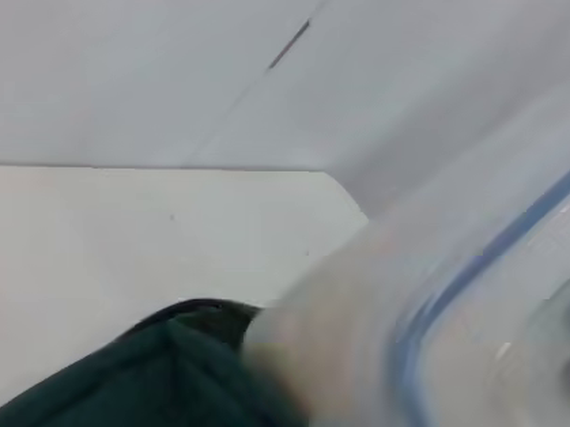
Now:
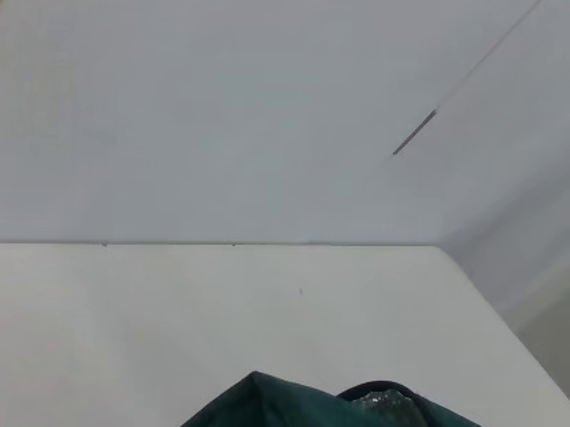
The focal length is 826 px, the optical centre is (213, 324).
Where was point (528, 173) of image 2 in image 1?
[412, 94]
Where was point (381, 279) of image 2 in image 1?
[263, 206]
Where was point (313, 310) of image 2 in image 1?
[186, 238]
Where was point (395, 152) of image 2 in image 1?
[268, 67]
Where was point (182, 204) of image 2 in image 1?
[29, 120]
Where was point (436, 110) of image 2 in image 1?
[308, 20]
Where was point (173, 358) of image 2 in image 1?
[20, 290]
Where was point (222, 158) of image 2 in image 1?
[69, 66]
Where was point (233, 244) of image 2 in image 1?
[97, 166]
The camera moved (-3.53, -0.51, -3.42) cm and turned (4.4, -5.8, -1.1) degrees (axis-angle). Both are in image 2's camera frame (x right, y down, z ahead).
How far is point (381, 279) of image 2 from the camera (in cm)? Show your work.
Match in image 1: (263, 206)
Lens distortion: small
Corrected for the turn = (263, 206) rotated by (-4.4, 5.8, 1.1) degrees = (349, 271)
Disparity in x = 349 - 381 = -32 px
Pixels from centre = 349 - 213 = 136 px
Depth = (focal length * move right - pixels from centre * move ahead) / disparity = (826 * (-3.53) - 136 * (-3.42)) / (-32) = (-2915.78 - (-465.12)) / (-32) = -2450.66 / (-32) = 76.6 cm
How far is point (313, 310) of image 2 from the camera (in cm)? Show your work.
Match in image 1: (186, 238)
Lens distortion: small
Corrected for the turn = (186, 238) rotated by (-4.4, 5.8, 1.1) degrees = (271, 302)
Disparity in x = 271 - 313 = -42 px
Pixels from centre = 271 - 213 = 58 px
Depth = (focal length * move right - pixels from centre * move ahead) / disparity = (826 * (-3.53) - 58 * (-3.42)) / (-42) = (-2915.78 - (-198.36)) / (-42) = -2717.42 / (-42) = 64.7 cm
